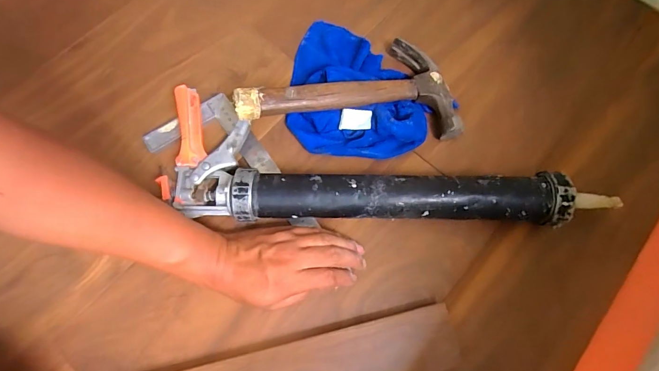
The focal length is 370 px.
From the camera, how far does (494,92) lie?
1.680 ft

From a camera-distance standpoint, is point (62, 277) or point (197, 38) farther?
point (197, 38)

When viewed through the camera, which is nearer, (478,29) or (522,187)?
(522,187)

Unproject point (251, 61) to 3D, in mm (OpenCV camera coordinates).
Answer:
(-111, -176, 524)

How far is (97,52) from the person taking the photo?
0.53 meters

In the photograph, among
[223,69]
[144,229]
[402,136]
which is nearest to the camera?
[144,229]

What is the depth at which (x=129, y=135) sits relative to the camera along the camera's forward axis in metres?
0.48

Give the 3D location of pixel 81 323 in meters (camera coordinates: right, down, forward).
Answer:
(-0.281, 0.156, 0.420)

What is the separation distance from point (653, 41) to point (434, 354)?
1.790ft

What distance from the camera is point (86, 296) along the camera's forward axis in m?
0.43

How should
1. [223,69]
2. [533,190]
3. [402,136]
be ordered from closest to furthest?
[533,190], [402,136], [223,69]

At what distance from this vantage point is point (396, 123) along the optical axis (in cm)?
45.3

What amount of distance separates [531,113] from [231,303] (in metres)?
0.46

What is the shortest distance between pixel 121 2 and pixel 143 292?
43.3 centimetres

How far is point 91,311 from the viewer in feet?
1.39

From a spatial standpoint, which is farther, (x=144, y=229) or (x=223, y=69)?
(x=223, y=69)

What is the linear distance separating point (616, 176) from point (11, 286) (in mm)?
749

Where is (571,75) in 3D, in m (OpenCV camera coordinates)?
(0.338, -0.154, 0.517)

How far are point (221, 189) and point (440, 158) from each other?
0.28m

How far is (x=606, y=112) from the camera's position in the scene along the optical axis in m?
0.50

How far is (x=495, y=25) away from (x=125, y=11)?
549mm

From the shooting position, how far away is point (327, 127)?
472 millimetres

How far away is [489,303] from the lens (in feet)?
1.41
